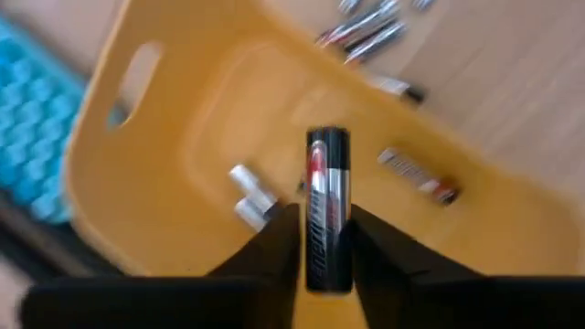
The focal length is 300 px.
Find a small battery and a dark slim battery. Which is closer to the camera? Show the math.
Small battery: pixel (440, 187), depth ≈ 18.4 cm
Dark slim battery: pixel (330, 279), depth ≈ 8.6 cm
Comparison: 8.6 < 18.4
Closer: dark slim battery
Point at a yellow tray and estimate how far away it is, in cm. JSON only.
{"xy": [247, 86], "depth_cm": 19.8}
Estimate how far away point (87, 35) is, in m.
0.219
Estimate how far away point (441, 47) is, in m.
0.171
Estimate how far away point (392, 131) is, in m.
0.185
